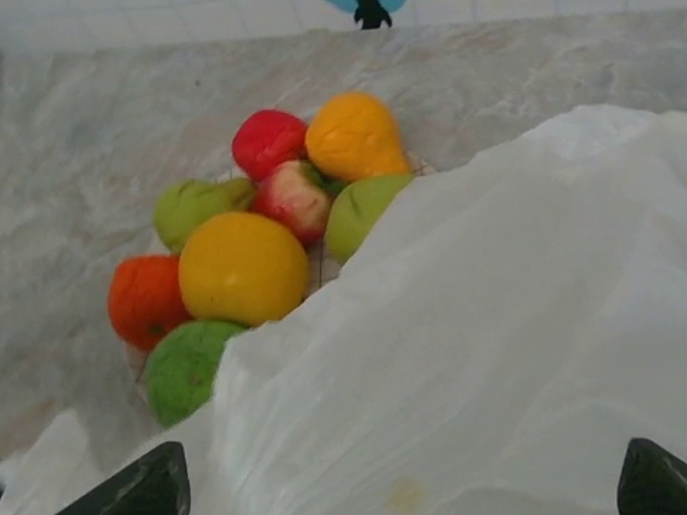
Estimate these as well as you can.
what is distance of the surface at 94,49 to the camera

73.9 cm

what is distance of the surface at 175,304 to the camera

37.6 cm

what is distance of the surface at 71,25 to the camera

73.8 cm

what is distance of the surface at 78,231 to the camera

53.0 cm

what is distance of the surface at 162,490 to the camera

9.2 cm

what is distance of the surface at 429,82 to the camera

50.0 cm

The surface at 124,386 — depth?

41.0 cm

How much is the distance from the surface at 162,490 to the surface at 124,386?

34.5 cm

